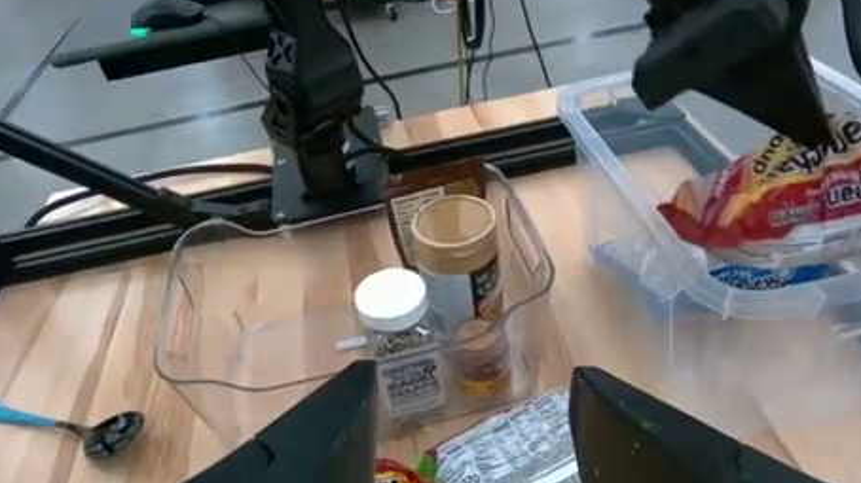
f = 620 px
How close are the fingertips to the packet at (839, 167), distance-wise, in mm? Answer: Close to 279mm.
